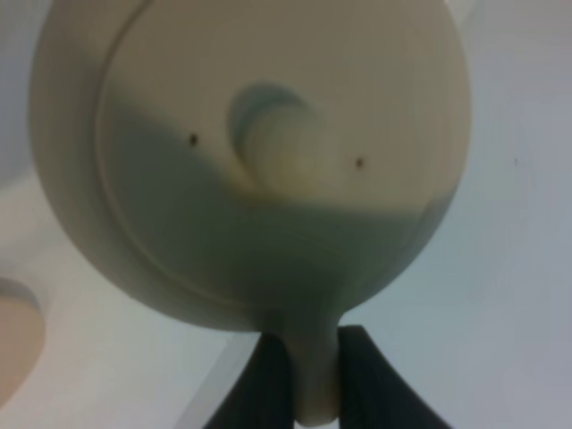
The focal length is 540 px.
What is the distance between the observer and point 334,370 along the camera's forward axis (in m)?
0.106

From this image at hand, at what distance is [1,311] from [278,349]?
166mm

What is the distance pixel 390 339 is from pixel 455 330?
5.4cm

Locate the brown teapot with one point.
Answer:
(249, 160)

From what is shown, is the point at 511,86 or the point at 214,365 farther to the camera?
the point at 214,365

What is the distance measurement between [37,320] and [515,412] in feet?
1.195

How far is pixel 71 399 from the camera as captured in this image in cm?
34.4

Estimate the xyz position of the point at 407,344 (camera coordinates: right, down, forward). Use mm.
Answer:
(98, 106, 448)

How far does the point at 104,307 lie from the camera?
11.78 inches

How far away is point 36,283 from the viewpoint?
0.242 meters

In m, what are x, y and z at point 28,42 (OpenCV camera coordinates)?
(-0.078, -0.052, 0.166)

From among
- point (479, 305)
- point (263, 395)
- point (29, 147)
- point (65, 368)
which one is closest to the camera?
point (263, 395)

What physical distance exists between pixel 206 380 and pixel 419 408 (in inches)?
18.84

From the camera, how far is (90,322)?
0.299 m

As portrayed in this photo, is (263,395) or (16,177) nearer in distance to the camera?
(263,395)

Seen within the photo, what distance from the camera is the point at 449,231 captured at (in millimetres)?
407

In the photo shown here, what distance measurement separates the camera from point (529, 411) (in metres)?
0.431

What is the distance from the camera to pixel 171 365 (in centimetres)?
43.8
